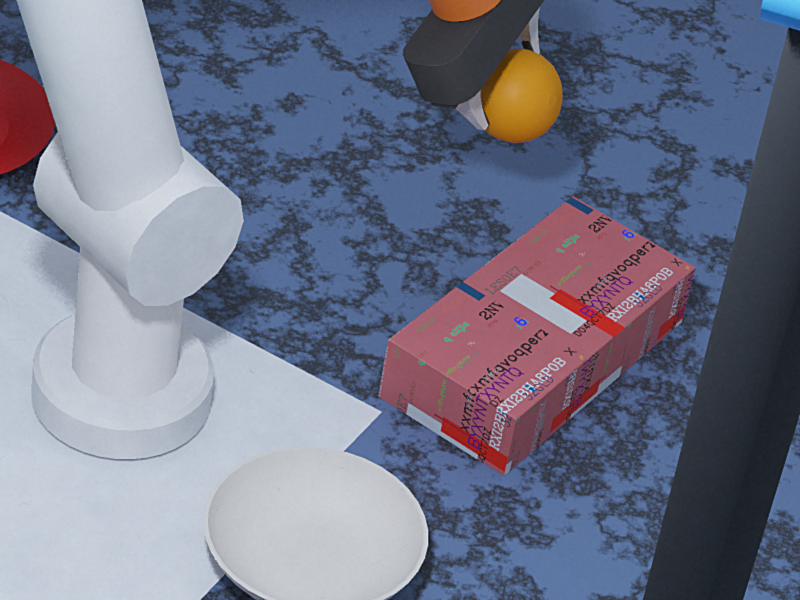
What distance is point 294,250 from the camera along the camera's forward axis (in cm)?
209.0

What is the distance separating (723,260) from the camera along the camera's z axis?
214.5 centimetres

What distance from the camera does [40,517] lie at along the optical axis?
1860 millimetres

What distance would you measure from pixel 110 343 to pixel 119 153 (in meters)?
0.175

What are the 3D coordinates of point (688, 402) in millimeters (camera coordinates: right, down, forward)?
(204, 72, 2023)

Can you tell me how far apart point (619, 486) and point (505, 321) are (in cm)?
13.9

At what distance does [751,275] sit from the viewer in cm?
124.1

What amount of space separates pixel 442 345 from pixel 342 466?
0.119 meters

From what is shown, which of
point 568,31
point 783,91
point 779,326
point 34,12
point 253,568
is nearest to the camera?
point 783,91

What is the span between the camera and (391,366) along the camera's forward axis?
6.434ft

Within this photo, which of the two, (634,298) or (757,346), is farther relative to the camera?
(634,298)

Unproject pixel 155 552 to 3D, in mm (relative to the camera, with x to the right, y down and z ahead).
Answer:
(-158, 163, 1850)

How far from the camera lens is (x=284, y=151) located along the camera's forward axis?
2.175 metres

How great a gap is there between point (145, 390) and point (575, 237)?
350 mm

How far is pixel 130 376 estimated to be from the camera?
1.889 metres

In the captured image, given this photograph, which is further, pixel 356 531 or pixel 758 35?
pixel 758 35

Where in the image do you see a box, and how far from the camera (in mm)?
(535, 334), 1972 mm

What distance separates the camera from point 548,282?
79.34 inches
